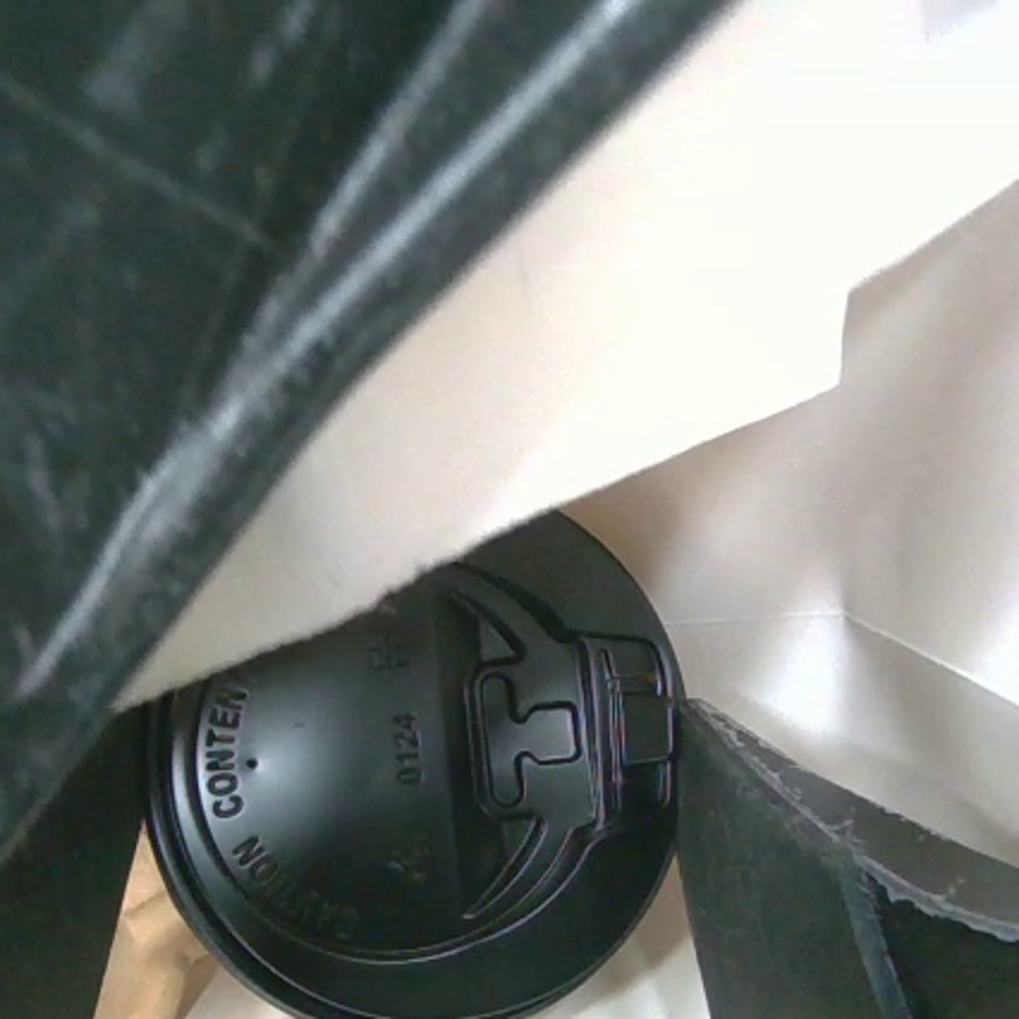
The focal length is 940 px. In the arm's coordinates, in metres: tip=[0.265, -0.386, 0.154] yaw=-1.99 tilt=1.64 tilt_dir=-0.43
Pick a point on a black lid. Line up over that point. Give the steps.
Black lid: pixel (412, 812)
Going straight down, the gripper lands at: (406, 735)
Gap right in the image: about 0.002 m
Gap up in the image: about -0.014 m
Image right, in the arm's axes = (cos(yaw), sin(yaw)) = (cos(-1.99), sin(-1.99)) = (-0.407, -0.913)
Image up, in the arm's axes = (-sin(yaw), cos(yaw)) = (0.913, -0.407)
Move = gap right * image right + gap up * image up = 0.002 * (-0.407, -0.913) + (-0.014) * (0.913, -0.407) = (-0.014, 0.004) m
Target = tip + move = (0.265, -0.386) + (-0.014, 0.004) = (0.251, -0.382) m
Length of the move = sqrt((-0.014)^2 + 0.004^2) = 0.015 m
Lined up already (within 0.02 m)? 0.015 < 0.02, so yes
